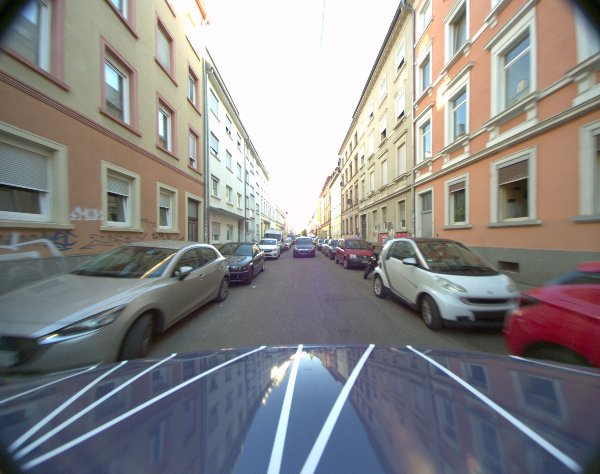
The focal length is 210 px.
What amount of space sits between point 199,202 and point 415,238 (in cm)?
1198

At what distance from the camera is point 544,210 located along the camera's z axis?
17.7 ft

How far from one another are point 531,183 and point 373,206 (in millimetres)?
12372

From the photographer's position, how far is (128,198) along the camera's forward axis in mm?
7039

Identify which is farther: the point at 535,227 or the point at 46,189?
the point at 535,227

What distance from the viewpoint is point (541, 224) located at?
18.0 ft

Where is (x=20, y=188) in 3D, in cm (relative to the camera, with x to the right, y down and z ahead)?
(-583, -106, 437)

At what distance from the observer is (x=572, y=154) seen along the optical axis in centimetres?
483

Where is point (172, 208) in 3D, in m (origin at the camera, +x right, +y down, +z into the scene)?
(-5.69, -1.35, 9.30)

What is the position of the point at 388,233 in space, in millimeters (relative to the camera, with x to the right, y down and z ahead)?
(6197, -425, 15036)

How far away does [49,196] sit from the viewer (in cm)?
480

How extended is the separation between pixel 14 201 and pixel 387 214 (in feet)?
55.1

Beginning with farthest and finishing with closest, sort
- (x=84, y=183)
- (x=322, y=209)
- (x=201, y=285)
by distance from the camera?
1. (x=322, y=209)
2. (x=84, y=183)
3. (x=201, y=285)

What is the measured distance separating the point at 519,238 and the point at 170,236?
1221cm

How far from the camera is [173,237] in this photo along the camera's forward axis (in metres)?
9.22

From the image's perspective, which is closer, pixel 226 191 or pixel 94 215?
pixel 94 215

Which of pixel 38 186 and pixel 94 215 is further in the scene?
pixel 94 215

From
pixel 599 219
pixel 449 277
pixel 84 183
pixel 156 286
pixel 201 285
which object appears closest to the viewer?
pixel 156 286

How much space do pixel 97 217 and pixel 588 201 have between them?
11902mm

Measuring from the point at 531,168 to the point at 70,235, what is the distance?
39.2 ft

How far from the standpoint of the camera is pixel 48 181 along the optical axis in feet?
15.7

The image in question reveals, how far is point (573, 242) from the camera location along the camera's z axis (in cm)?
484

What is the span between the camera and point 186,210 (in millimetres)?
10369
